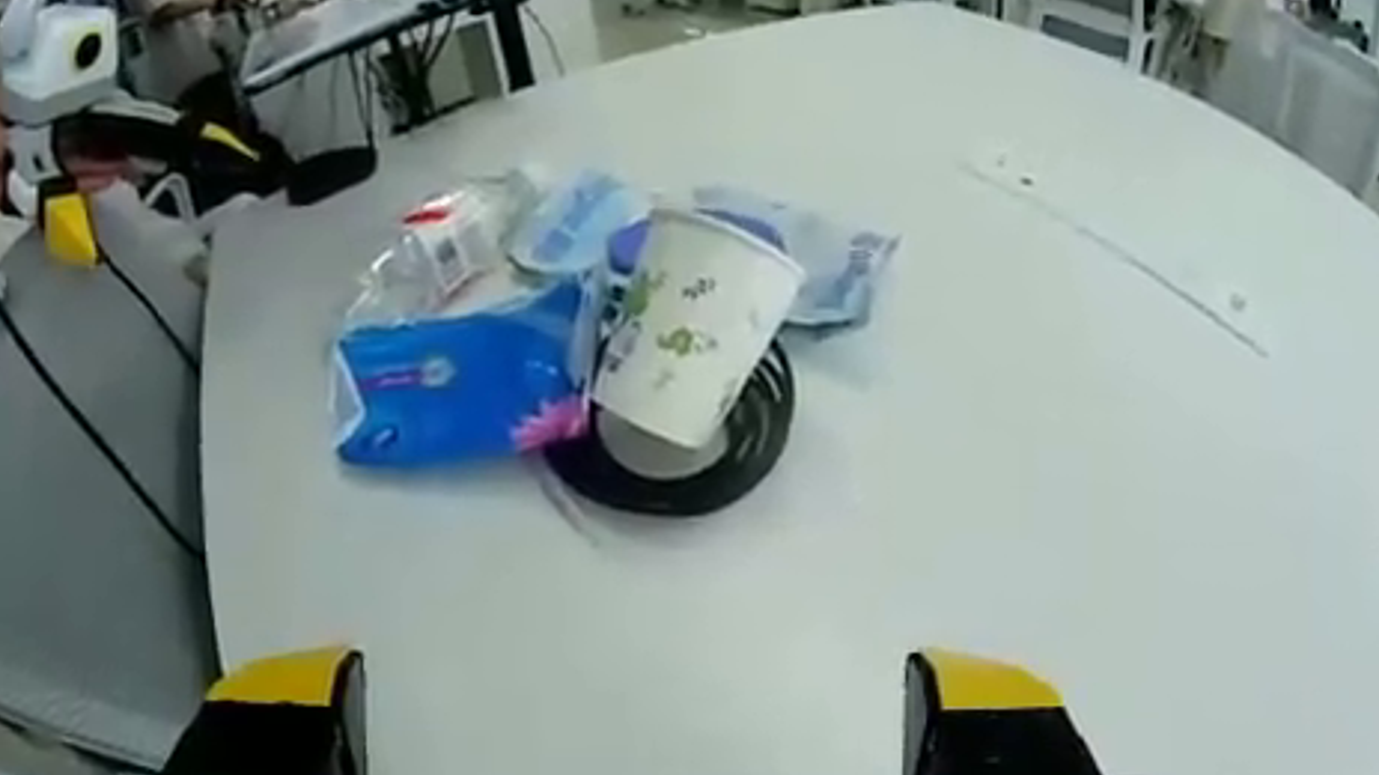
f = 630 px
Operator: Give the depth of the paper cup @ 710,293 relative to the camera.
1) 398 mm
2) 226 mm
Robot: 2
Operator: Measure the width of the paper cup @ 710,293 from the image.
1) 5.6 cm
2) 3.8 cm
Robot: 1
